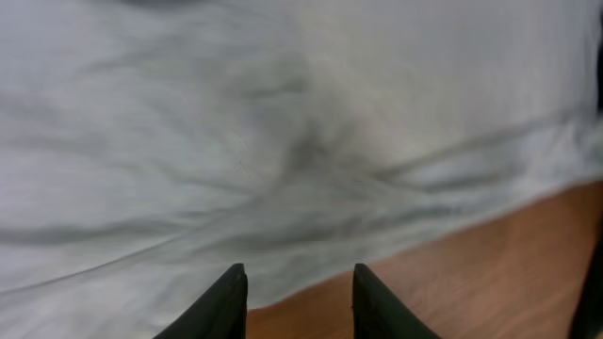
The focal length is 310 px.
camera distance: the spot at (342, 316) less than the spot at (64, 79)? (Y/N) N.
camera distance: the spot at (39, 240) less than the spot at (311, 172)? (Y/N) Y.
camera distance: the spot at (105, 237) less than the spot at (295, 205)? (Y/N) Y.
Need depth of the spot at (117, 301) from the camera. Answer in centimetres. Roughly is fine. Roughly 17 centimeters.
